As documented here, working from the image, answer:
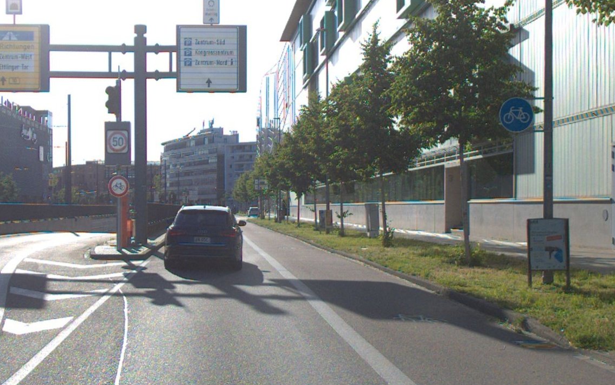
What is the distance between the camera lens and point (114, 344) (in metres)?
9.39

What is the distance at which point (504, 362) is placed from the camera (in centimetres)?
925

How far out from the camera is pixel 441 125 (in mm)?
21389

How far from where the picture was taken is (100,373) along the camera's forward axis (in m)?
7.78

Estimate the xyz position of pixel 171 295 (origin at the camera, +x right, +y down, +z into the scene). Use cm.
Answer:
(-225, 162, 1439)

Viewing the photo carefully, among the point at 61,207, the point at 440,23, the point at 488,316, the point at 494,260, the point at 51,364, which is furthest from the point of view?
the point at 61,207

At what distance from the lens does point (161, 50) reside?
1253 inches

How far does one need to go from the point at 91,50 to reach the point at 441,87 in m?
16.0

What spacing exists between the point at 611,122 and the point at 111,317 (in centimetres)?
1759

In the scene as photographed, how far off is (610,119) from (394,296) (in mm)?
12515

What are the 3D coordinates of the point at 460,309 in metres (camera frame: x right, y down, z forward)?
(2.31, 1.69, 13.53)

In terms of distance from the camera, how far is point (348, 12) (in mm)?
67978

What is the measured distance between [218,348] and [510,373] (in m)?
2.98

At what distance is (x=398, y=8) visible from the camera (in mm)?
49017

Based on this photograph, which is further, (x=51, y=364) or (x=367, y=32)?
(x=367, y=32)

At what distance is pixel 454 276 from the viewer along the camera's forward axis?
17275 millimetres

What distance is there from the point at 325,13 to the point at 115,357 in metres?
72.4

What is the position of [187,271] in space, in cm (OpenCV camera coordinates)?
(-264, 166, 1924)

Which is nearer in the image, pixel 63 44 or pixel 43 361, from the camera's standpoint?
pixel 43 361

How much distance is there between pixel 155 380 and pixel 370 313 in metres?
5.68

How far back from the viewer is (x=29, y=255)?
77.2 ft

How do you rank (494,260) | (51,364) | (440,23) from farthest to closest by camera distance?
(494,260)
(440,23)
(51,364)

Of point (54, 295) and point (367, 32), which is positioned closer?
point (54, 295)
